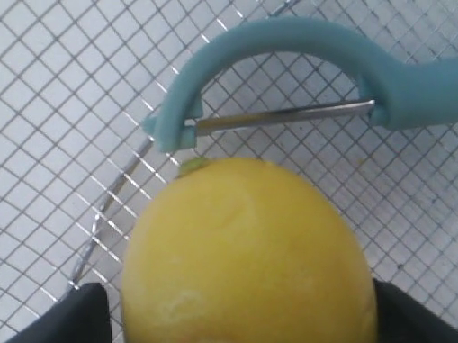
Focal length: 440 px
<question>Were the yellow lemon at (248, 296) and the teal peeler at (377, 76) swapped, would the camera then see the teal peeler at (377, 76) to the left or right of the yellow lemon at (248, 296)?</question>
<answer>left</answer>
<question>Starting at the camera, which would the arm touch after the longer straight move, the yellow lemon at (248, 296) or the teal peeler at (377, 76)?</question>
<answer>the teal peeler</answer>
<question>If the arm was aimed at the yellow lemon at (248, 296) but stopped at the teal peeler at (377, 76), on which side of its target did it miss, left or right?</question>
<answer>right</answer>
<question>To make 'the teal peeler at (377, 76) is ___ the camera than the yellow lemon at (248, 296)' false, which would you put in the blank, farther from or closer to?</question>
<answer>closer to</answer>
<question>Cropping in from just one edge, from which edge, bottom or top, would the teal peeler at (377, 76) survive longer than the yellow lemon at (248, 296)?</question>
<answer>bottom</answer>
